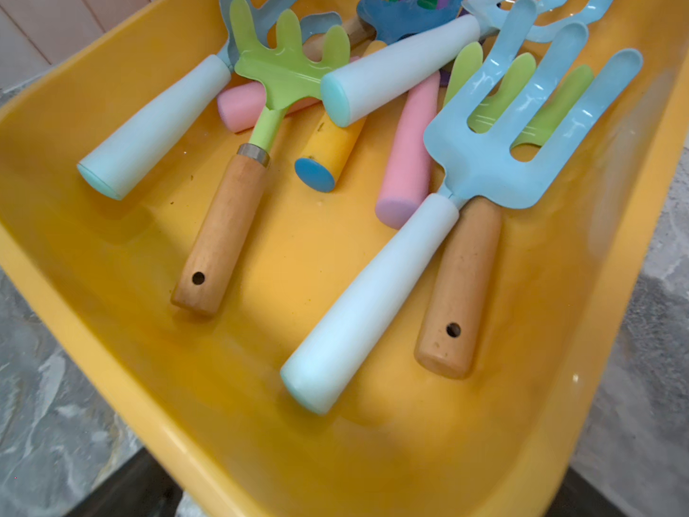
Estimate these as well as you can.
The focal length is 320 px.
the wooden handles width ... 0.021m
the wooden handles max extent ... 0.083m
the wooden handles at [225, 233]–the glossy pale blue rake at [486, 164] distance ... 0.123m
